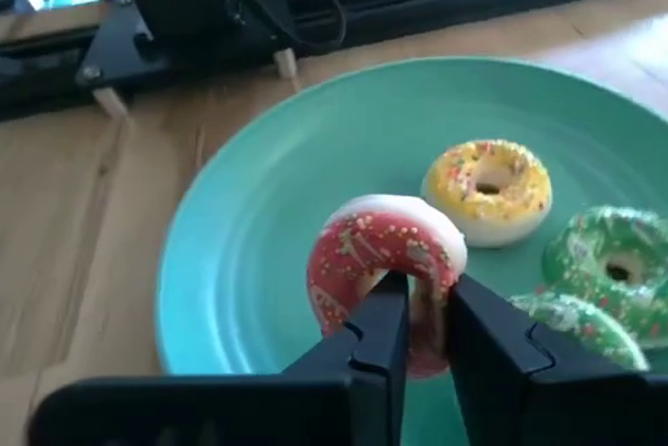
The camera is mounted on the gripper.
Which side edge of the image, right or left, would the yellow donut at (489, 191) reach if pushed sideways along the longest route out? Left.
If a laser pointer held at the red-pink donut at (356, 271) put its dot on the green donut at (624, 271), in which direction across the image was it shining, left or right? Right.
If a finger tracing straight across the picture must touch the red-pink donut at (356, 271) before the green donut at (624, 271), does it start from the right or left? Left.
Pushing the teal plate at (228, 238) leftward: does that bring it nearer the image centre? No.
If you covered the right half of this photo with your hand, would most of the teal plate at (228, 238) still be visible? Yes.
